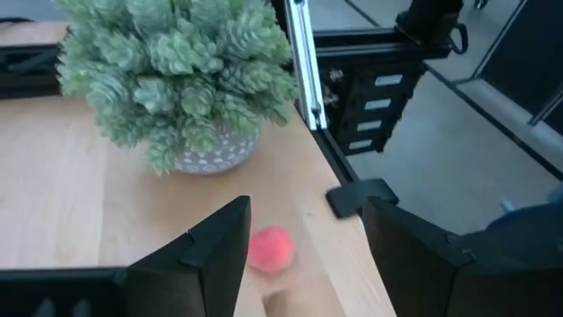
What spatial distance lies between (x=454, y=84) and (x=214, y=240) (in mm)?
2166

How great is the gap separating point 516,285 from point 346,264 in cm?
15.7

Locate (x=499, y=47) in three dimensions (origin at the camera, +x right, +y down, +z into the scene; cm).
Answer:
(137.5, -72.4, 179.7)

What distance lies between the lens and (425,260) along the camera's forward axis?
6.9 cm

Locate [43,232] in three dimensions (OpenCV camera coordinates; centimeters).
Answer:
(-16.4, 4.8, 19.2)

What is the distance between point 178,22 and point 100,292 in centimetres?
15.2

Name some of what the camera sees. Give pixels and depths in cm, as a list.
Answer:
- small red-pink toy fruit [270, 248]: 17.7 cm

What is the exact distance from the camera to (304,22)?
0.299 metres

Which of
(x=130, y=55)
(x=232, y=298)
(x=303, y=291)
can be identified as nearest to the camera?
(x=232, y=298)

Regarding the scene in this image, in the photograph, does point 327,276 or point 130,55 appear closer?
point 130,55

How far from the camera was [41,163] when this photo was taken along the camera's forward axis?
0.760ft

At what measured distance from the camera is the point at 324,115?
0.983 ft

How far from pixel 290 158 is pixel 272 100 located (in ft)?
0.276

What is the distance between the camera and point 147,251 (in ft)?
0.621

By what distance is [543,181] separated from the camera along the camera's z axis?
130.3 centimetres

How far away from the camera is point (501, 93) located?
181.2 cm

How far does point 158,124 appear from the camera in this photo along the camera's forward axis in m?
0.169

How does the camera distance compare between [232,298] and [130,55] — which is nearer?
[232,298]
